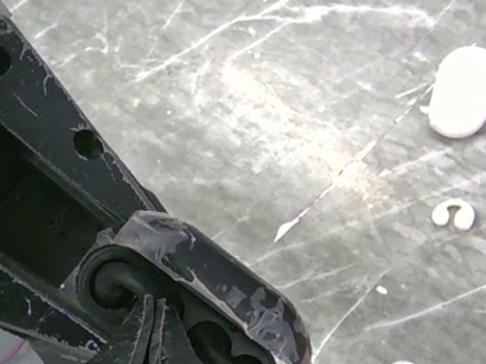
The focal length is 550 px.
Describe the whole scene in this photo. A scuffed black gripper reaches in from the left over a grey surface with pale, marble-like streaks. On the right are a rounded white object, partly cut off by the edge, and a small white curved piece below it. A bright patch of light reflects off the surface near the middle.
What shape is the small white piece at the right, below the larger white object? A curved C or horseshoe shape.
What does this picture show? It shows a worn black robot gripper above a grey marbled surface with a couple of white objects on the right.
What's the sideways correction so the jaws line up with the white case at x=460, y=90? (in cm) Tell me briefly. Just about 20.8 cm right.
if the hand moves 37 cm straight ahead, does it still fall short of the white case at x=460, y=90 no
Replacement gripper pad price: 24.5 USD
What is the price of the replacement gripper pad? The replacement gripper pad costs 24.5 USD.
